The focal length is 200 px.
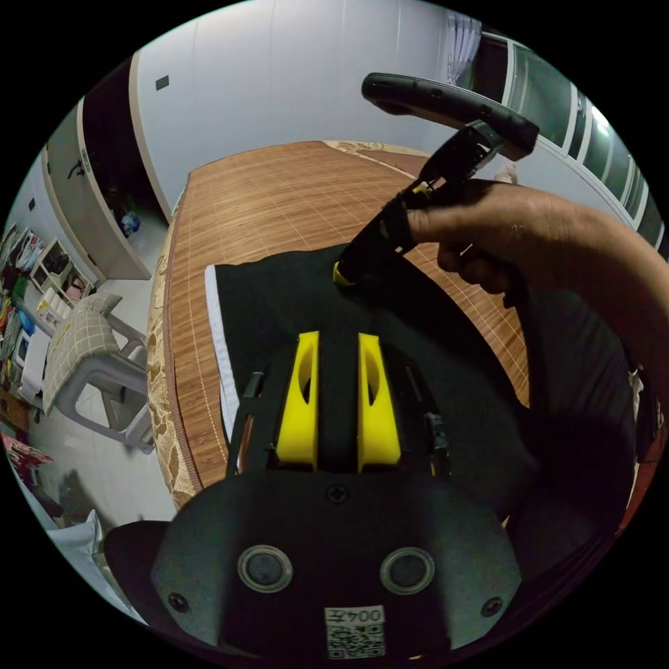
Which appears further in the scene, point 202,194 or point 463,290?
point 202,194

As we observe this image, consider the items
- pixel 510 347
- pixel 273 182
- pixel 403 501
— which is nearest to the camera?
pixel 403 501

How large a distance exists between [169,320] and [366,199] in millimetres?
578

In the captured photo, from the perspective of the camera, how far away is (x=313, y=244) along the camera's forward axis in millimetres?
366

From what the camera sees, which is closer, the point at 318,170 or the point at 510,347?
the point at 510,347

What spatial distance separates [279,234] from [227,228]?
145 mm

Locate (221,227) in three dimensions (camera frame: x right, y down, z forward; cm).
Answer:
(-28.4, -28.0, 39.1)

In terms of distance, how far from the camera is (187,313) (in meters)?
0.268

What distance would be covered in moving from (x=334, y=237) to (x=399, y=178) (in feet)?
1.865

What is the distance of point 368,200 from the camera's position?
1.594 feet

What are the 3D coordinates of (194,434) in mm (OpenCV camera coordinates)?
(-175, 115, 188)

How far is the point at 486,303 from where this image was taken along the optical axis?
330 mm

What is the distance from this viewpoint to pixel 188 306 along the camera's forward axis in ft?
0.902

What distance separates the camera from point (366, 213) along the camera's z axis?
444mm

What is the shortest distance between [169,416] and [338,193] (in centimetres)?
66.9

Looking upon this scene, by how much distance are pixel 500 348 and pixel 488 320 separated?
0.059 metres

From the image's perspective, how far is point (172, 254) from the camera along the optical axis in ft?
1.125

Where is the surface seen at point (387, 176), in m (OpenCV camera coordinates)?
(0.210, -0.669, 0.621)

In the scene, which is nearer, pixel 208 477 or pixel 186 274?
pixel 208 477

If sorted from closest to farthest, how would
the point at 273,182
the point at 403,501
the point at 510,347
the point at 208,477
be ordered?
the point at 403,501
the point at 208,477
the point at 510,347
the point at 273,182

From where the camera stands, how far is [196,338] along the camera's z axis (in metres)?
0.250

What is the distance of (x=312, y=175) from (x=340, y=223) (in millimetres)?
403

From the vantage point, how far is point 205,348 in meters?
0.244
